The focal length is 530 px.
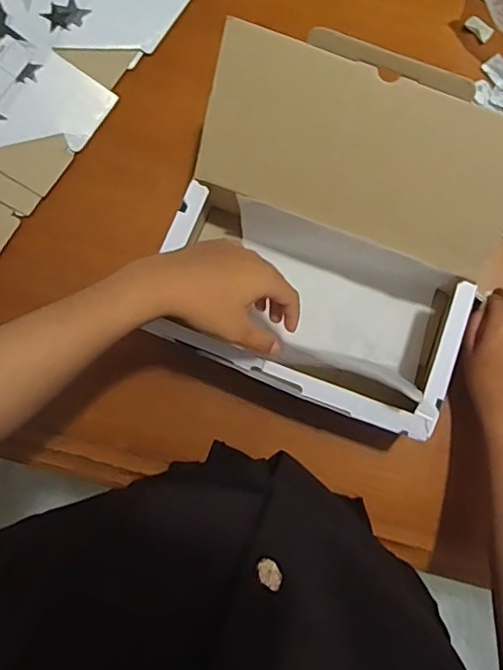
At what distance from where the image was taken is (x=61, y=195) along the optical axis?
611 millimetres

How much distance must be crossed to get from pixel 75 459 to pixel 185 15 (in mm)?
511

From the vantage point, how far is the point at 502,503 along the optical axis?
1.390 feet

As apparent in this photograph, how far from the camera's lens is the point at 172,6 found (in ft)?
1.950

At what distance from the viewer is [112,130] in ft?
1.993

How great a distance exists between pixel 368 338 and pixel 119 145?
14.17 inches

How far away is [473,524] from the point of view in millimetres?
562

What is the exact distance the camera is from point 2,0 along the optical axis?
0.542 metres

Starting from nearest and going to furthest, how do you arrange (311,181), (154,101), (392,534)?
1. (311,181)
2. (392,534)
3. (154,101)

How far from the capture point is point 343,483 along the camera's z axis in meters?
0.559

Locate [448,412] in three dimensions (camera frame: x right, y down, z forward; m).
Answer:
(0.207, 0.078, 0.557)

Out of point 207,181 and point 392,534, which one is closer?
point 207,181

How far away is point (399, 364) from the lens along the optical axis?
55.5cm

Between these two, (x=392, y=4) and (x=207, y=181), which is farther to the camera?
(x=392, y=4)

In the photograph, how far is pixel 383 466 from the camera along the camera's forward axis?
556 mm

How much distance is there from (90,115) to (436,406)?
48.3 centimetres

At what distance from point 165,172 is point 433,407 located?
0.405 m

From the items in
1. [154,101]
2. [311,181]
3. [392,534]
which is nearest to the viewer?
[311,181]

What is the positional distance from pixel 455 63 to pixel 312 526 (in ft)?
1.745

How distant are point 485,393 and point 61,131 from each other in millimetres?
518

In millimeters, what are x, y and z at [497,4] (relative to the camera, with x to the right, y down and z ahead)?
(263, -355, 495)

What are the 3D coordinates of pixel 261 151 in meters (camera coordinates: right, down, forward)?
(0.010, -0.171, 0.472)
